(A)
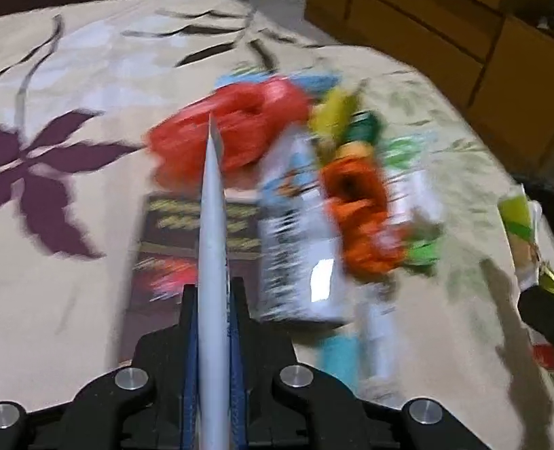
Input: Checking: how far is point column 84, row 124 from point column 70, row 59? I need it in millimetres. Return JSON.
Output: {"value_mm": 116}
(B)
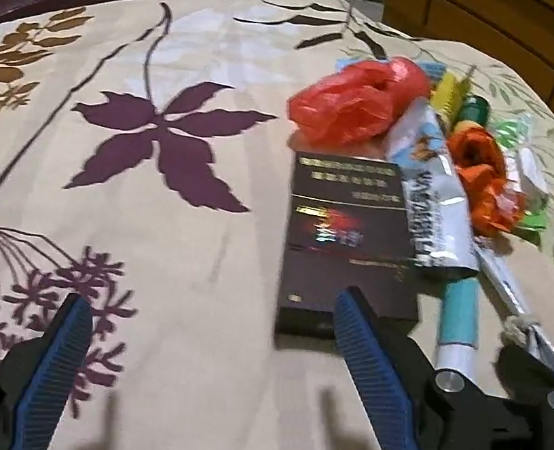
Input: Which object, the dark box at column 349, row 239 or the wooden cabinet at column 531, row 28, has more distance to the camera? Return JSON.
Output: {"value": "wooden cabinet"}
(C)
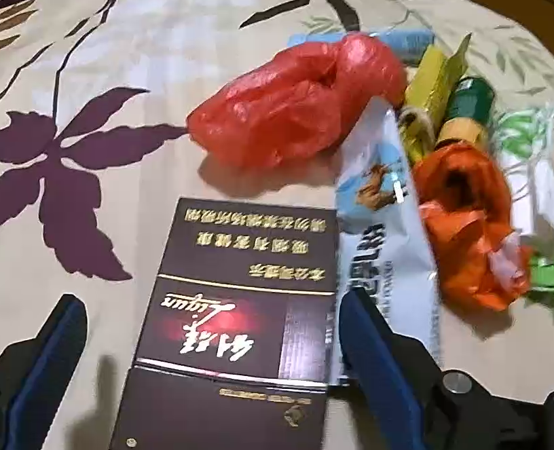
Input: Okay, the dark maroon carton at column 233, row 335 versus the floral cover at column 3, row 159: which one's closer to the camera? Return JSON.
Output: {"value": "dark maroon carton"}
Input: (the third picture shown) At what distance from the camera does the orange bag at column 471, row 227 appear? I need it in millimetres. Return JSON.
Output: {"value_mm": 124}
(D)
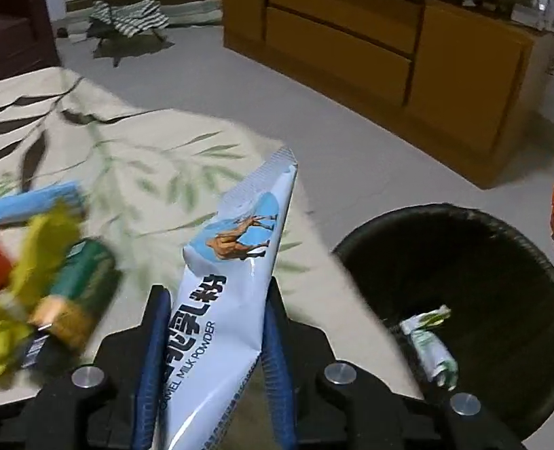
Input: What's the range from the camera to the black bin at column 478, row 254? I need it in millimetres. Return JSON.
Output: {"value_mm": 401}
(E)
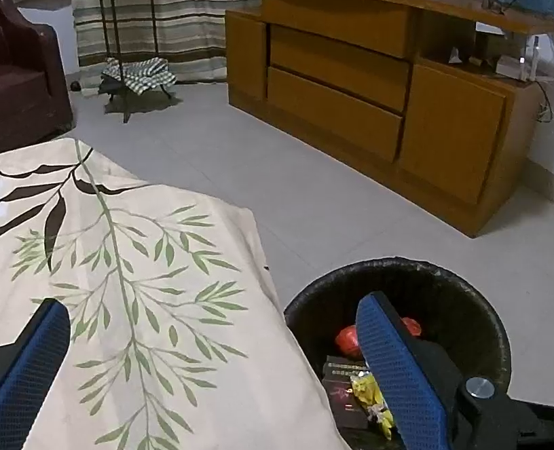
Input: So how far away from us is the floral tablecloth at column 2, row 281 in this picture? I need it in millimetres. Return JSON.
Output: {"value_mm": 282}
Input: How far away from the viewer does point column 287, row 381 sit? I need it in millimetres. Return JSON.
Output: {"value_mm": 240}
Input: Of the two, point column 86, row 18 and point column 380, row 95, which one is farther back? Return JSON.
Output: {"value": "point column 86, row 18"}
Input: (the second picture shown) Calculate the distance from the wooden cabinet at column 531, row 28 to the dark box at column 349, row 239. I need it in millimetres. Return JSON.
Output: {"value_mm": 1443}
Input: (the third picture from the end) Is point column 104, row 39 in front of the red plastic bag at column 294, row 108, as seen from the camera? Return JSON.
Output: {"value": false}
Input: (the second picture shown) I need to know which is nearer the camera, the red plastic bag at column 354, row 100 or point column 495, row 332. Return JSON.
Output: {"value": "point column 495, row 332"}
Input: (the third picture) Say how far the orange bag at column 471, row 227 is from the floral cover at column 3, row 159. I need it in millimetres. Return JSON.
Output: {"value_mm": 221}
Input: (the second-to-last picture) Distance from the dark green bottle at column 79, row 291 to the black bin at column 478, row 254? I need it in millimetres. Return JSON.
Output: {"value_mm": 380}
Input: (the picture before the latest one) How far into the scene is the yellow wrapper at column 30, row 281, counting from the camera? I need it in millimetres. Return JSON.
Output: {"value_mm": 164}
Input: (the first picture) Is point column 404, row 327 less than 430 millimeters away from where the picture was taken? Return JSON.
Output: {"value": true}
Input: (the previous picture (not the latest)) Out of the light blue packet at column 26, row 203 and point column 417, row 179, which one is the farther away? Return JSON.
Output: {"value": "point column 417, row 179"}
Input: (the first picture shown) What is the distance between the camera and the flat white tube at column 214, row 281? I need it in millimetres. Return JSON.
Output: {"value_mm": 111}
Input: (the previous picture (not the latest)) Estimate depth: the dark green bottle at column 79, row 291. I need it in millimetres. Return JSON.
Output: {"value_mm": 165}
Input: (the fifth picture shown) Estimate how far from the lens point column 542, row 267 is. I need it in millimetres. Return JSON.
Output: {"value_mm": 1173}
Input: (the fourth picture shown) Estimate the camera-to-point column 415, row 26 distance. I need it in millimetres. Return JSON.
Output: {"value_mm": 1095}
